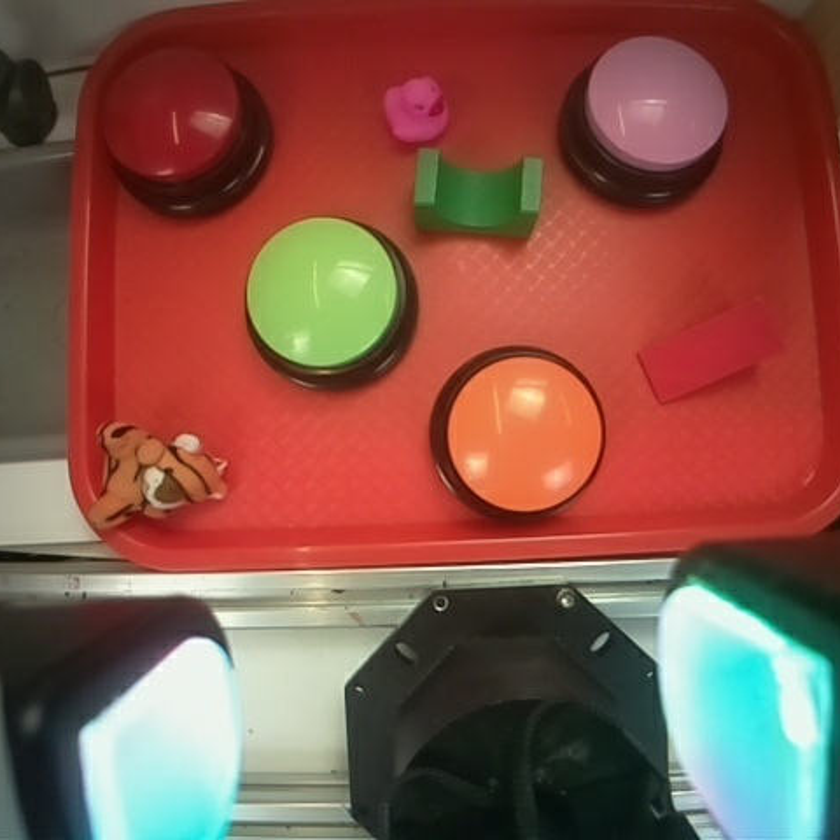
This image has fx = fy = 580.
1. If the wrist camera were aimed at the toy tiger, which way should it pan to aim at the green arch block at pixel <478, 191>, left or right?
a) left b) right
b
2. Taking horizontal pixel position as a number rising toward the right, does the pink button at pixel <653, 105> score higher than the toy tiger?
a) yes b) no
a
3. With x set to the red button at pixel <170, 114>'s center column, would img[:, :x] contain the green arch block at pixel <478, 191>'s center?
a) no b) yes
a
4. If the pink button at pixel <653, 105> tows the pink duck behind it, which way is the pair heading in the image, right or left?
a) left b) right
b
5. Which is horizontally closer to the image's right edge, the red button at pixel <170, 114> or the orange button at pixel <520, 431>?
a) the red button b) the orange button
b
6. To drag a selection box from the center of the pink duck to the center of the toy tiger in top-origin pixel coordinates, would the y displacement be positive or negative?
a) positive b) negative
a
